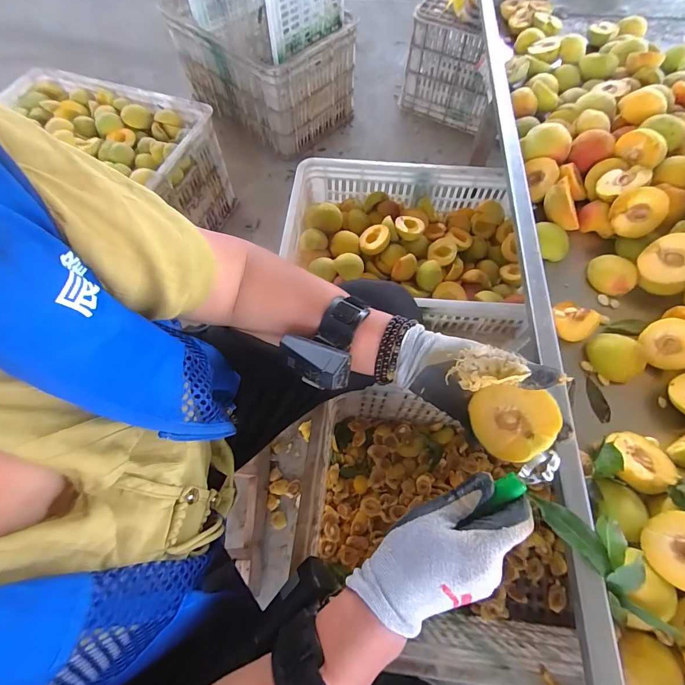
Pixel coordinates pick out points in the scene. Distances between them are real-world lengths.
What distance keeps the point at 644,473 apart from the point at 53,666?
46.8 centimetres

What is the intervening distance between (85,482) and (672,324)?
1.915 ft

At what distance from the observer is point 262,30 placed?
126.1 cm

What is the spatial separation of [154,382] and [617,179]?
25.14 inches

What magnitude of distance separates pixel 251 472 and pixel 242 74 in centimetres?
108.8

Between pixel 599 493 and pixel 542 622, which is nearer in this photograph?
pixel 599 493

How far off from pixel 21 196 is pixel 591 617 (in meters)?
0.491

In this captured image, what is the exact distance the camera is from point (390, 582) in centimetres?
24.8

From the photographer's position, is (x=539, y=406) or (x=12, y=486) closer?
(x=12, y=486)

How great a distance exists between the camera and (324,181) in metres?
0.835

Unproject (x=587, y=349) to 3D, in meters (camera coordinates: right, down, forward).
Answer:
(0.301, 0.009, 0.444)

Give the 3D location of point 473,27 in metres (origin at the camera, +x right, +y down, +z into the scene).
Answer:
(0.380, -0.912, 1.042)

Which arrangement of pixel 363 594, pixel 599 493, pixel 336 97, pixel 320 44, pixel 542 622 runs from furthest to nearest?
pixel 336 97, pixel 320 44, pixel 542 622, pixel 599 493, pixel 363 594

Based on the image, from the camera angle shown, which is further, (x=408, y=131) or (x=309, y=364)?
(x=408, y=131)

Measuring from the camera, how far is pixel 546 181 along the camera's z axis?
0.535 meters

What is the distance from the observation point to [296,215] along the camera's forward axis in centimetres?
72.6

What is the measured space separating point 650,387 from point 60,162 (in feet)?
1.969

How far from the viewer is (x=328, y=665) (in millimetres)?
236

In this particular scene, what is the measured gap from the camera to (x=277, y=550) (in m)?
0.704

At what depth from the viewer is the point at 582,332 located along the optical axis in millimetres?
442

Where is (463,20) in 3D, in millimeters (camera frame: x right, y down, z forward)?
(350, -933, 1043)

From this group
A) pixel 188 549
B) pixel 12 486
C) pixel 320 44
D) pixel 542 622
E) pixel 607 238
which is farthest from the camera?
pixel 320 44

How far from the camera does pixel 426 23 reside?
111.6cm
